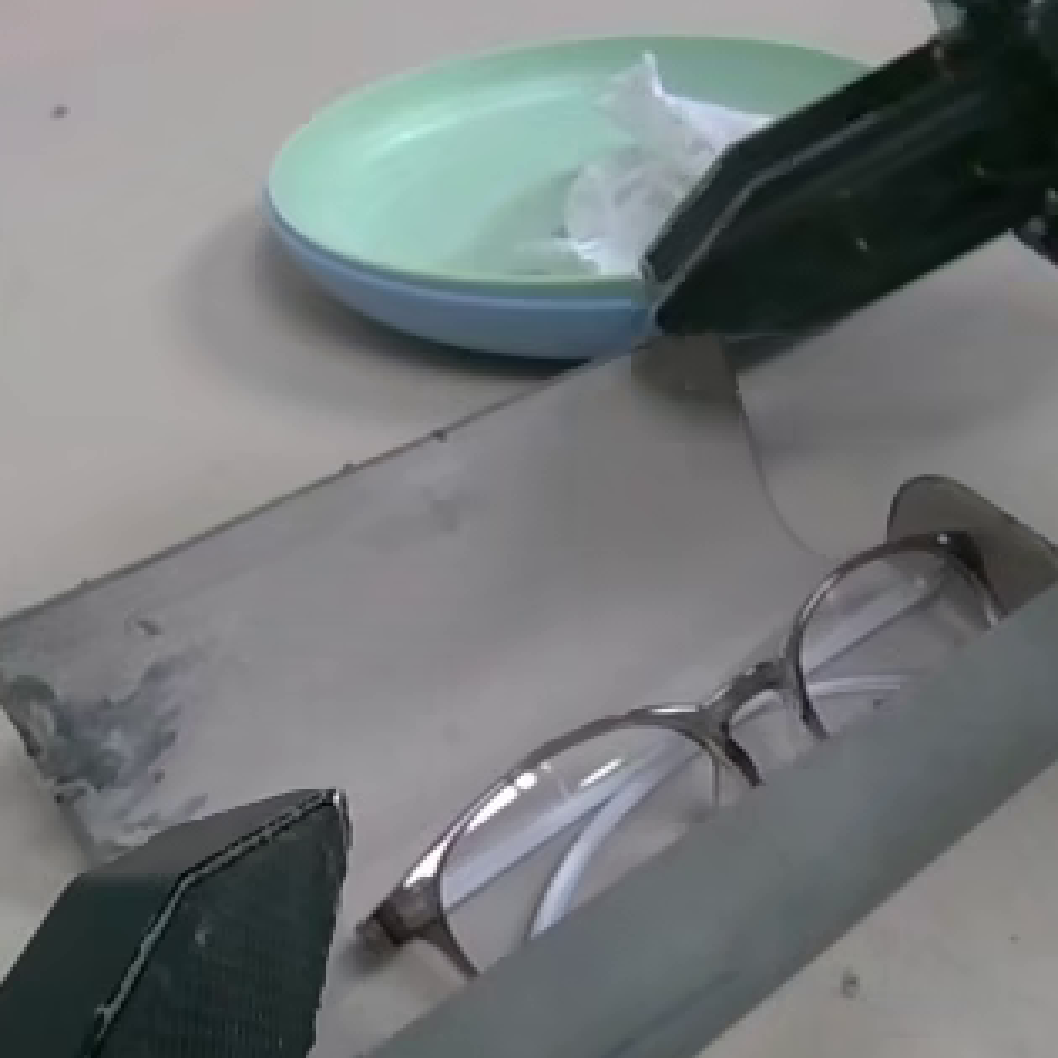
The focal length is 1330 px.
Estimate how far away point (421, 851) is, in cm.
20.0
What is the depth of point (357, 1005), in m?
0.181
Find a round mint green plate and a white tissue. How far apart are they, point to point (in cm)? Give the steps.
Round mint green plate: pixel (428, 176), depth ≈ 37.8 cm
White tissue: pixel (623, 199), depth ≈ 30.7 cm
Difference in the image plane ≈ 6.9 cm
Depth difference = 37.8 − 30.7 = 7.1 cm
Distance = √(difference in the image plane² + depth difference²) = √(6.9² + 7.1²) = 9.9 cm
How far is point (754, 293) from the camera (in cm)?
23.5
